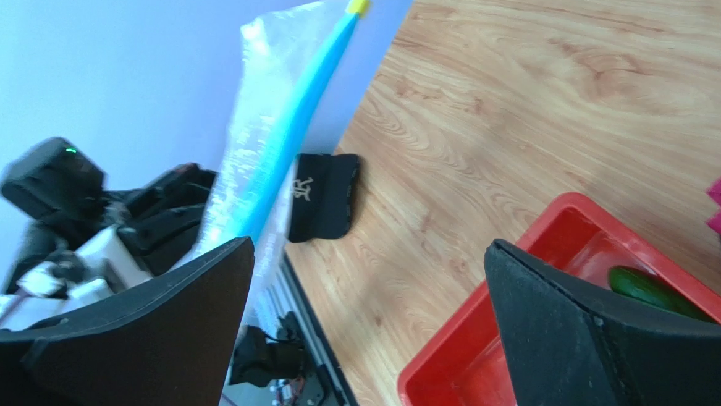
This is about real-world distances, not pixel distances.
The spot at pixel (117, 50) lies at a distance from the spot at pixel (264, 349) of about 0.55m.
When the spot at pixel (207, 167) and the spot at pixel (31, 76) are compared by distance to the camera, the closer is the spot at pixel (31, 76).
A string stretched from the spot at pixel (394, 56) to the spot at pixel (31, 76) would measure 0.60m.
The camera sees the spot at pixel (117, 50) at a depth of 0.65m.
